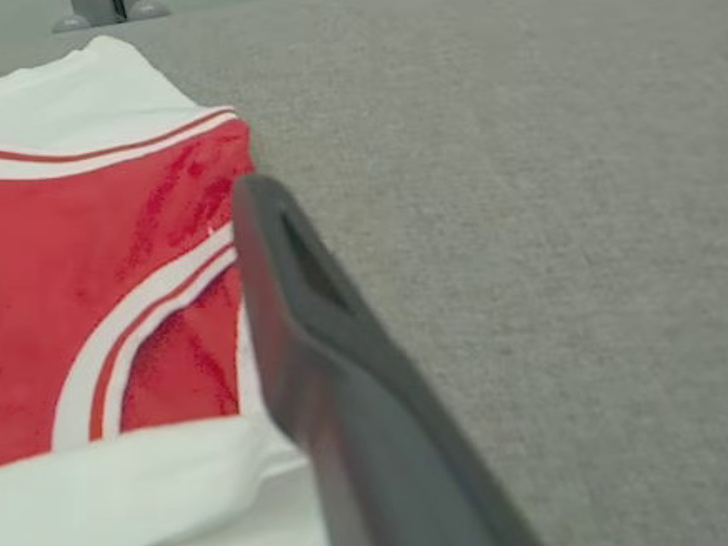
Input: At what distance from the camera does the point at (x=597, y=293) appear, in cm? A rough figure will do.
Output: 24 centimeters
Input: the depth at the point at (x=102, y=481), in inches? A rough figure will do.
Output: 7 inches
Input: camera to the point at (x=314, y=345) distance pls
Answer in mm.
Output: 85 millimeters
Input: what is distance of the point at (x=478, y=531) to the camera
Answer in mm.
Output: 72 millimeters
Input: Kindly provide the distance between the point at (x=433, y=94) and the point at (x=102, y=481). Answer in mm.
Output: 195 millimeters
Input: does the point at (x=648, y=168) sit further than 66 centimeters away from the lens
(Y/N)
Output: N
